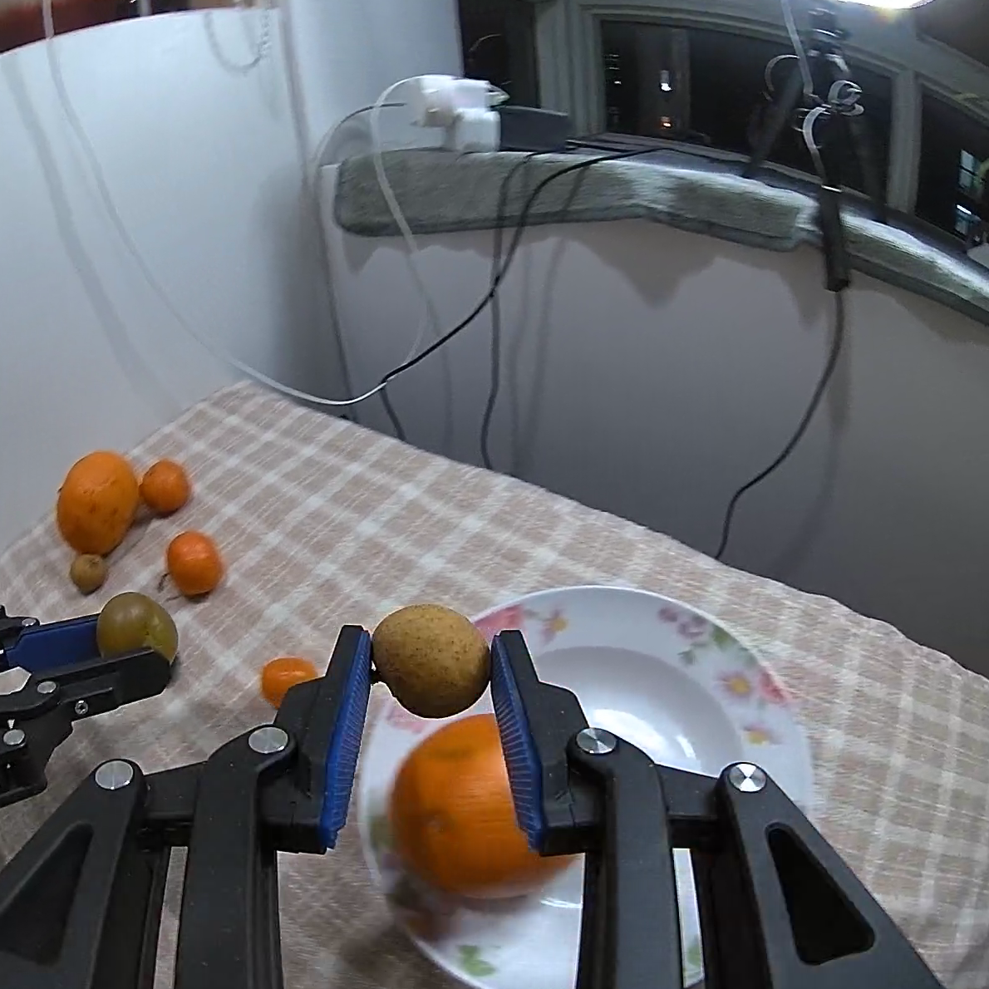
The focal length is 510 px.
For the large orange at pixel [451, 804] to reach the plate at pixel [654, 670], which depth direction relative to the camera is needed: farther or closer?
farther

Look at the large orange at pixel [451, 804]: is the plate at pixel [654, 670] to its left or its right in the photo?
right

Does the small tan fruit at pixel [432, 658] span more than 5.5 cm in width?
no

